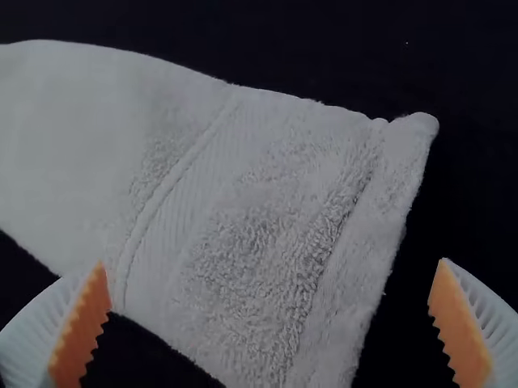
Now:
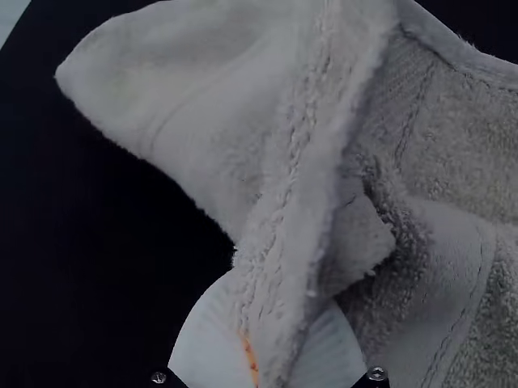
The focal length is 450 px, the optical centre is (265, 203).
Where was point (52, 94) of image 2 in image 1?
out of view
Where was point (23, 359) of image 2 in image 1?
out of view
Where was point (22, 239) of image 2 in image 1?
out of view
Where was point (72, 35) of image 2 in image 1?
out of view
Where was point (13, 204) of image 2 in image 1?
out of view
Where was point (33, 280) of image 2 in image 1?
out of view
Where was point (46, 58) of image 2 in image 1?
out of view
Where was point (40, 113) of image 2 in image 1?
out of view
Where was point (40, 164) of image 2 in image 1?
out of view
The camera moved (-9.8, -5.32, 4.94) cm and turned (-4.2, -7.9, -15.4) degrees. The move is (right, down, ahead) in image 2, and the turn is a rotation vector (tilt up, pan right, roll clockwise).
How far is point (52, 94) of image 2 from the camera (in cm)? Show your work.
In image 1: out of view, so can't triangulate
Depth ≈ 32.7 cm
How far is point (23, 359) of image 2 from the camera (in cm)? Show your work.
In image 1: out of view, so can't triangulate
Depth ≈ 25.7 cm
